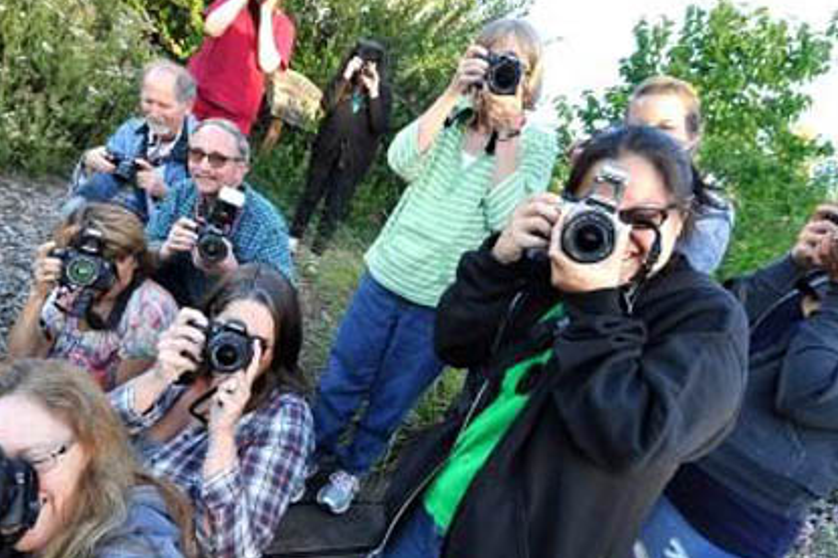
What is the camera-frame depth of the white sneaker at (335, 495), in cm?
282.8
